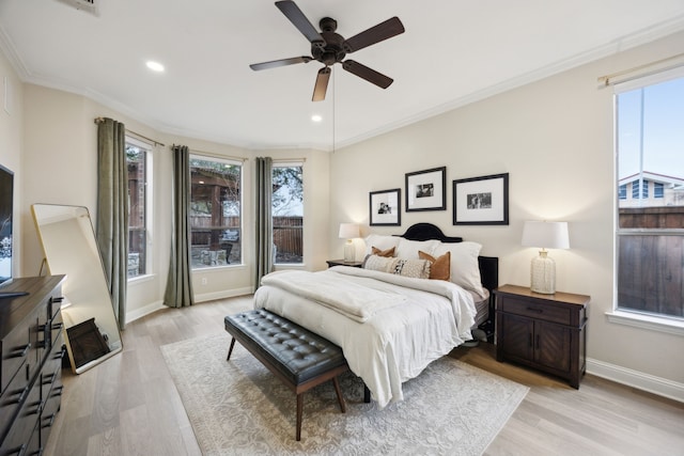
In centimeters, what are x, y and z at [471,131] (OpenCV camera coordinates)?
(154, -114, 329)

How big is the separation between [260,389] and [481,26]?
3339 mm

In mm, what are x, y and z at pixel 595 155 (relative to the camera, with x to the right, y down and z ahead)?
(2244, -643, 2451)

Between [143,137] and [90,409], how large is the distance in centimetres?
340

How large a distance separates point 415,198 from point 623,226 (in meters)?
2.12

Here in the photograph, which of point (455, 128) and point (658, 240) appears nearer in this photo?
point (658, 240)

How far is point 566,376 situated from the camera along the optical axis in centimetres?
229

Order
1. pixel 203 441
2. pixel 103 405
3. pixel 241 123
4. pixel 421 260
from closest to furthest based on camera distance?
1. pixel 203 441
2. pixel 103 405
3. pixel 421 260
4. pixel 241 123

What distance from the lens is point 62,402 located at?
82.5 inches

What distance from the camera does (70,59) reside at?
2.53 metres

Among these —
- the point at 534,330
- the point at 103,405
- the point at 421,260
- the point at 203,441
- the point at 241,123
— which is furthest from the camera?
the point at 241,123

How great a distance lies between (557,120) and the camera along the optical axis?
8.74ft

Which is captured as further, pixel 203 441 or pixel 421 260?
pixel 421 260

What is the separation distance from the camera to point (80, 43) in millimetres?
2303

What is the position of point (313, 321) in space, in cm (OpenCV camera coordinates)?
(-23, 75, 221)

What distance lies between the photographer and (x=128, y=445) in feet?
5.57

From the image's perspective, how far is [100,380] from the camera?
2381 mm

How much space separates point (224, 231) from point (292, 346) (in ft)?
11.8

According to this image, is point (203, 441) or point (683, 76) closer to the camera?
point (203, 441)

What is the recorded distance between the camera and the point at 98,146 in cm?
329

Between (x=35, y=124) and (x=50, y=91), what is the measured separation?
392mm

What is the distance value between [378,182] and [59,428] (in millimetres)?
4177

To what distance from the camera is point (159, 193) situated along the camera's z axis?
4.28 m
